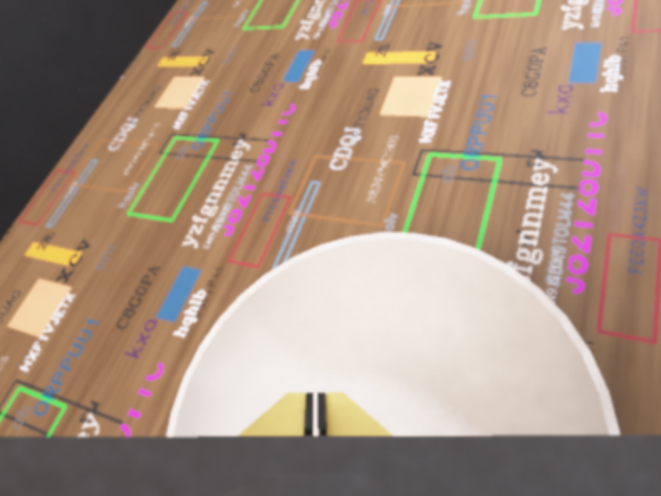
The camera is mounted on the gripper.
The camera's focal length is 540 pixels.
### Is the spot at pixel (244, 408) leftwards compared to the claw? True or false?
true

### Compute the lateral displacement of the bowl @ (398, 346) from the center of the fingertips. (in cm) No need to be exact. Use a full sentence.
For the fingers to line up with the bowl @ (398, 346), the hand should shift 4 centimeters to the right.

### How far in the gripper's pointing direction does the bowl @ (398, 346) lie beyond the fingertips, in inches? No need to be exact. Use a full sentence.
Projected onto the approach axis, the distance from the fingertips to the bowl @ (398, 346) comes to 3 inches.

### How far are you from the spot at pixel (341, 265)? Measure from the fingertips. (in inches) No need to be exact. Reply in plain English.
Straight-line range from the fingertips to the spot at pixel (341, 265): 4 inches.

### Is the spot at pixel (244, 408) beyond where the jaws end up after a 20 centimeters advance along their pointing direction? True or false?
false

